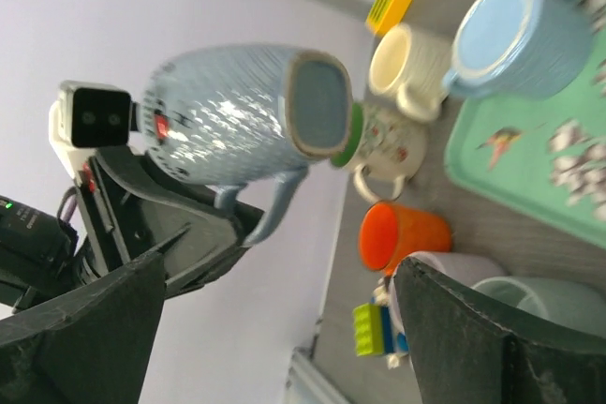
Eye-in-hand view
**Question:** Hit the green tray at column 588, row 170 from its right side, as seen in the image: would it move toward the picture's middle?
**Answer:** Yes.

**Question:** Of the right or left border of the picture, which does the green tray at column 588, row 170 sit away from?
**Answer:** Left.

